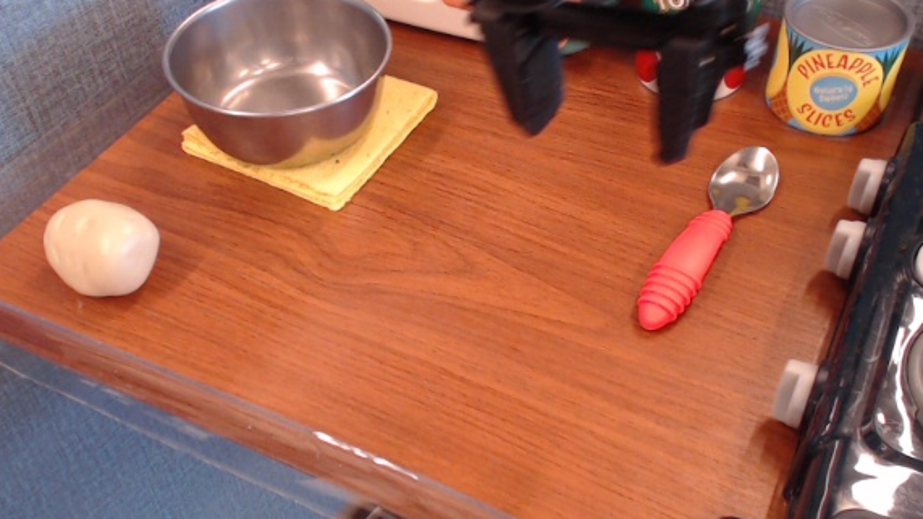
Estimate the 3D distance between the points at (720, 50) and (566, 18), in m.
0.053
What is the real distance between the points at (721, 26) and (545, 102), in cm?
7.7
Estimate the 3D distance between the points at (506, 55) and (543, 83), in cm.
2.3
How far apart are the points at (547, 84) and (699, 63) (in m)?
0.073
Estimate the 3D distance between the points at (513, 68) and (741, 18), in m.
0.081
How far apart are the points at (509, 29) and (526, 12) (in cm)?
0.9
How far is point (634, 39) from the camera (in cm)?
31.5
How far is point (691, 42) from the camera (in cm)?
29.5
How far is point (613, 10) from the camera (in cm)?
31.9
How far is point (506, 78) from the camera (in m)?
0.344
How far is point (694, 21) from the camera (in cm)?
29.8
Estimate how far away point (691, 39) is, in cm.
29.5
